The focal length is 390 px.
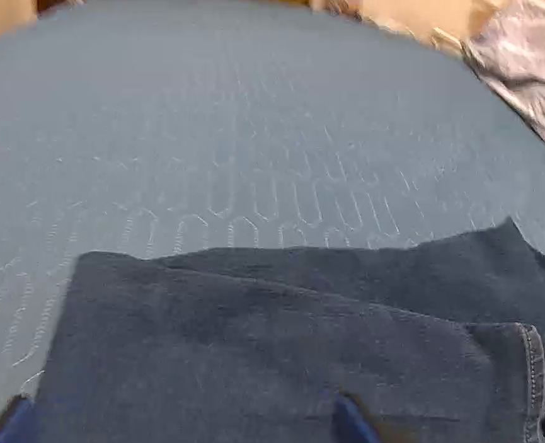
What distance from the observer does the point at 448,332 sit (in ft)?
0.784

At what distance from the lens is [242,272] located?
0.834 feet

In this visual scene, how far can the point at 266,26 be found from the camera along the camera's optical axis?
2.946 feet

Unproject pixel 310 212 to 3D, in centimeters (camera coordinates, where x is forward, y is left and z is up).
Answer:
(33.0, -3.3, 0.9)

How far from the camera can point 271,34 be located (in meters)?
0.830

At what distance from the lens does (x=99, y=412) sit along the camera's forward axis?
0.506 ft

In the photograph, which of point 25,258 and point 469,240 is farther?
point 469,240

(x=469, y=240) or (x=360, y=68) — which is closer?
(x=469, y=240)

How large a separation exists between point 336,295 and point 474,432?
0.129 m

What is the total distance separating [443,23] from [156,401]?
2504mm

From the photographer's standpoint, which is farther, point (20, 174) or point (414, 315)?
point (20, 174)

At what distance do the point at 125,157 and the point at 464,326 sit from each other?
0.320 metres

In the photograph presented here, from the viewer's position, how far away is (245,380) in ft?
0.610

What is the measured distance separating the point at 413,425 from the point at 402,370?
35mm

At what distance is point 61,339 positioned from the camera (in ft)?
0.588

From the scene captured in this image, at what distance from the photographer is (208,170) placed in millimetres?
349

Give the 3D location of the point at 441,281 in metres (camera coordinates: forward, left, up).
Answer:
(0.284, -0.136, -0.041)

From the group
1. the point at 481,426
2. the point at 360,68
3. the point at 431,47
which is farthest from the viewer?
the point at 431,47

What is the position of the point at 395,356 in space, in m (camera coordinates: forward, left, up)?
(0.217, -0.077, -0.077)

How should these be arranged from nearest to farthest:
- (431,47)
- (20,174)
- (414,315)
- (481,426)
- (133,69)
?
(481,426), (414,315), (20,174), (133,69), (431,47)

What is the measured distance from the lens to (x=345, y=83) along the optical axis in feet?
2.092

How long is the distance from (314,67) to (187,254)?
53.0 centimetres
